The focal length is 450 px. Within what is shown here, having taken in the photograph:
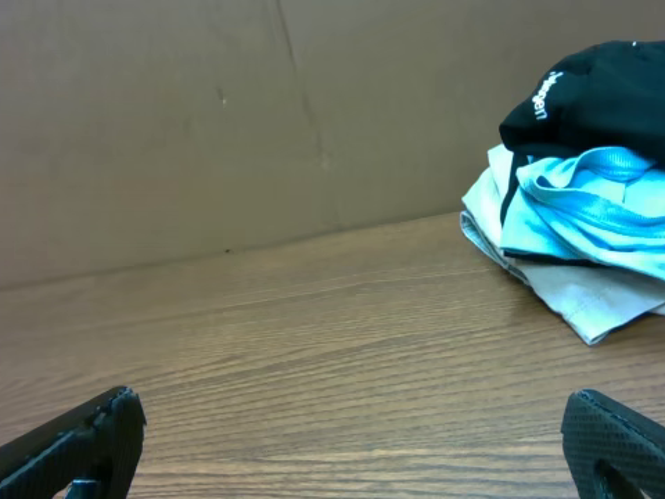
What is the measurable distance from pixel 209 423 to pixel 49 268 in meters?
0.544

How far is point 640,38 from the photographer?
485mm

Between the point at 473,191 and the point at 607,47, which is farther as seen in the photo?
the point at 473,191

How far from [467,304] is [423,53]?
29.6 centimetres

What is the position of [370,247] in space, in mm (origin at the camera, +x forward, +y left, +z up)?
(581, -50, 3)

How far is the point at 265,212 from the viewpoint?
2.140 feet

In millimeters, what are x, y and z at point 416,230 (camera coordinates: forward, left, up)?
(593, -112, 25)

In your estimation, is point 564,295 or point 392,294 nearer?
point 564,295

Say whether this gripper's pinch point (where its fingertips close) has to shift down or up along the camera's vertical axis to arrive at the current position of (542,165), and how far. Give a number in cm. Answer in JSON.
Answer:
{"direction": "up", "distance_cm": 10.0}

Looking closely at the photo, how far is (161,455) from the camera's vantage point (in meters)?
0.354

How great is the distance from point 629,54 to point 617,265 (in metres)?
0.181

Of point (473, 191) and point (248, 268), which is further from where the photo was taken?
point (248, 268)

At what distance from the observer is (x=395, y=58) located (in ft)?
1.711

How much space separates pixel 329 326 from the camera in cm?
44.9

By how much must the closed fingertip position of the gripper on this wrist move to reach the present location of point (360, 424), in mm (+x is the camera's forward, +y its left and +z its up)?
(233, -17, -94)

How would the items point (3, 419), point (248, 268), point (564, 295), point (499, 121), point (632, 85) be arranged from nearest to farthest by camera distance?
1. point (632, 85)
2. point (564, 295)
3. point (3, 419)
4. point (499, 121)
5. point (248, 268)

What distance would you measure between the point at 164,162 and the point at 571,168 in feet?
1.673

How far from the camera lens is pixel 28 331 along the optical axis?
2.043ft

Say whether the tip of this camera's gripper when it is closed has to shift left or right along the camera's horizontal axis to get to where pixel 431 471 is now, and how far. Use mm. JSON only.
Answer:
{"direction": "right", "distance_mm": 58}

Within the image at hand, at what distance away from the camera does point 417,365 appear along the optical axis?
0.367 meters

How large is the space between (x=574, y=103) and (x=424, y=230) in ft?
0.902

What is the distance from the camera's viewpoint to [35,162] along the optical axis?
2.126 feet

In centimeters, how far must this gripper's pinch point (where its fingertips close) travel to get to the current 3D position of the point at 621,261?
29.3

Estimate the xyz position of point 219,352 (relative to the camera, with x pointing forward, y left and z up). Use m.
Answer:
(0.460, 0.113, -0.104)

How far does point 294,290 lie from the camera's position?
535 millimetres

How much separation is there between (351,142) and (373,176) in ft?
0.185

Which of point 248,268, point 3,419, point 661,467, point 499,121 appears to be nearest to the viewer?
point 661,467
